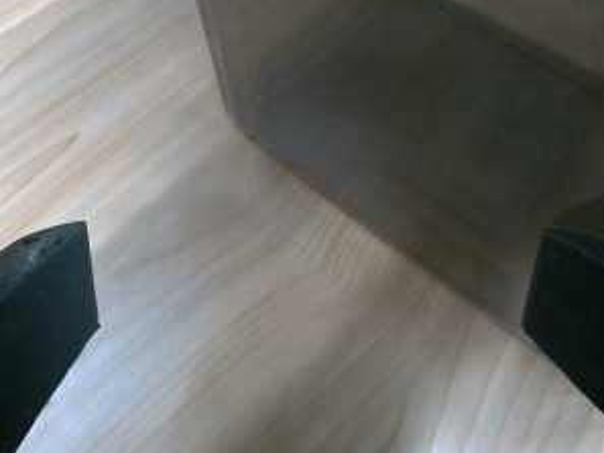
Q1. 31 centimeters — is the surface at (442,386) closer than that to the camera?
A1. yes

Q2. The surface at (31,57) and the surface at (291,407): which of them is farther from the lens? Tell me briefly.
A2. I think the surface at (31,57).

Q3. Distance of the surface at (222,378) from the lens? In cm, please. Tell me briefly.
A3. It's roughly 13.5 centimeters from the lens.

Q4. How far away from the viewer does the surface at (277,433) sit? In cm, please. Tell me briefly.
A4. Estimated at 13.0 centimeters.

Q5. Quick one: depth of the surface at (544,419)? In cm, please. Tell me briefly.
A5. Looks like 13.8 centimeters.

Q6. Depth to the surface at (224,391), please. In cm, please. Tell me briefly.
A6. Approximately 13.3 centimeters.

